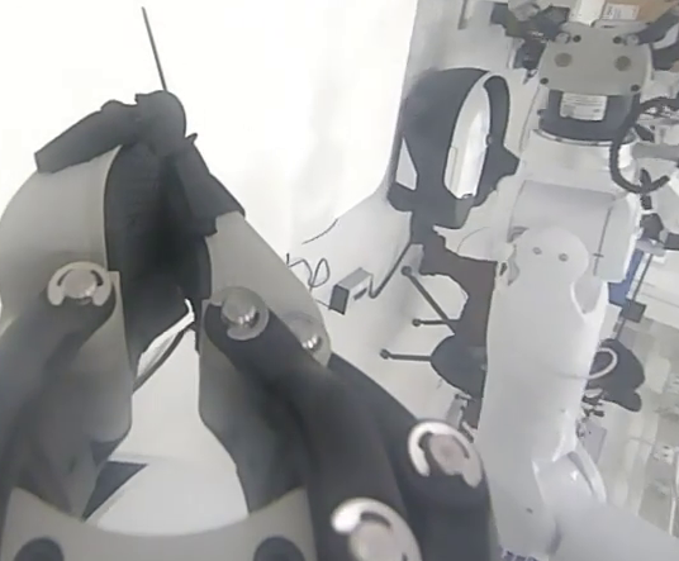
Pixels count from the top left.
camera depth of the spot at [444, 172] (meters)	2.501
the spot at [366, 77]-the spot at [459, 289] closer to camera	spot at [366, 77]
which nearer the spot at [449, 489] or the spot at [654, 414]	spot at [449, 489]
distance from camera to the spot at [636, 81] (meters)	0.498
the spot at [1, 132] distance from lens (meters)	0.287
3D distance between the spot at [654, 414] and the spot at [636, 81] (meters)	5.845
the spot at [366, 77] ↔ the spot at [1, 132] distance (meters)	0.487
